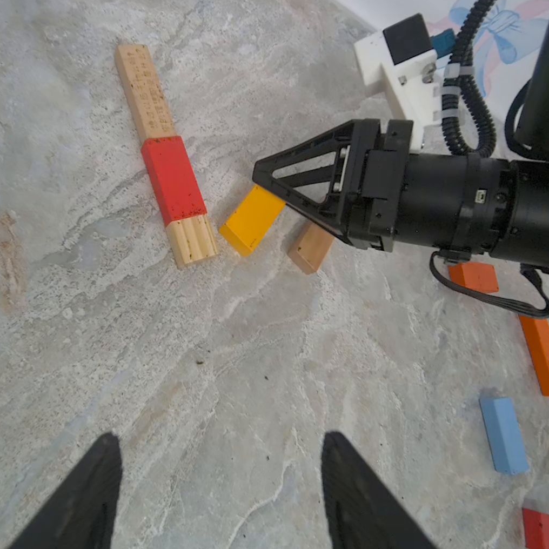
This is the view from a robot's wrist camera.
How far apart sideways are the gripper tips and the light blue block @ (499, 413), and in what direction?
My estimate is 10.3in to the right.
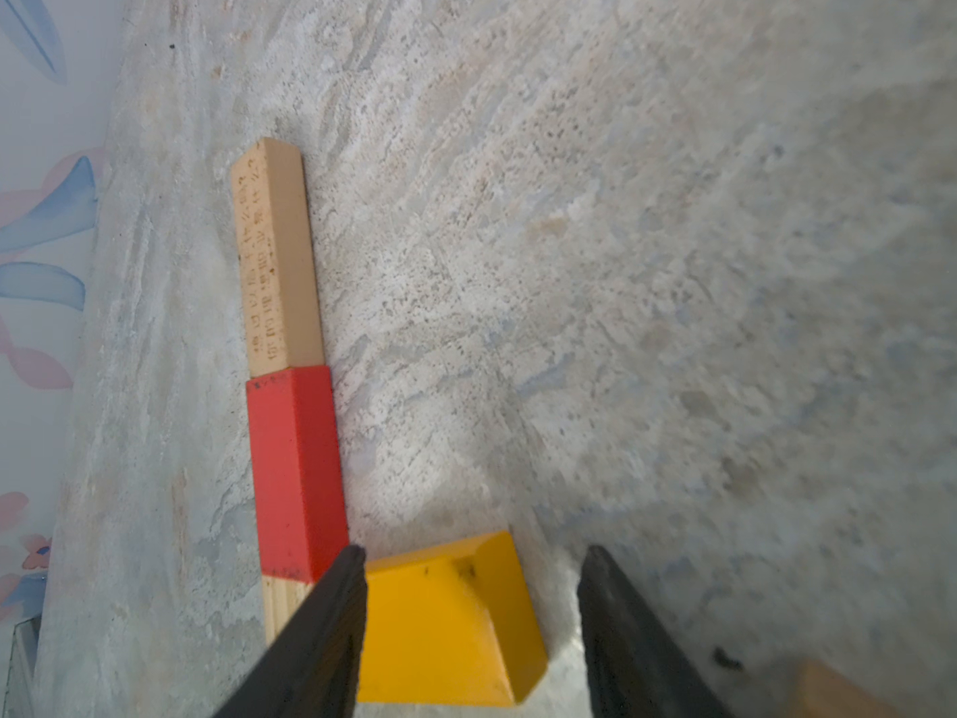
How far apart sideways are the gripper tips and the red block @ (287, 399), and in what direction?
My estimate is 2.4in to the left.
